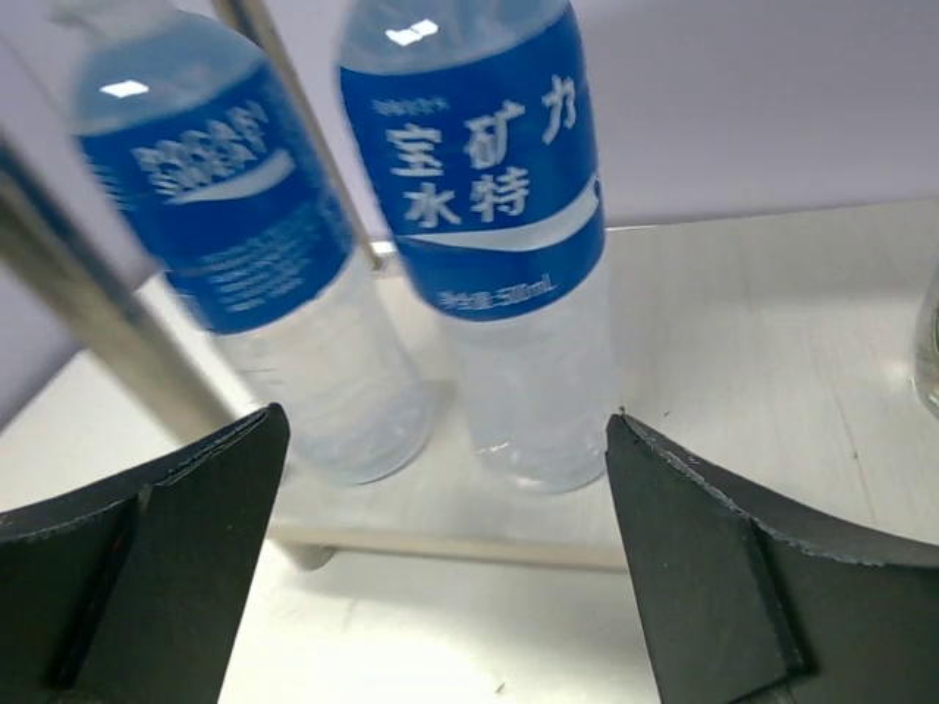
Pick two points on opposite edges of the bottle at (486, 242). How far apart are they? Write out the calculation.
Physical span ≈ 5.6 cm
Opposite edges: (401, 253), (602, 229)
Span in the image = sqrt((602 - 401)^2 + (253 - 229)^2) = 202 px
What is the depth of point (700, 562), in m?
0.09
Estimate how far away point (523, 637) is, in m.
0.25
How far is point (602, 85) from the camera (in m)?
0.37
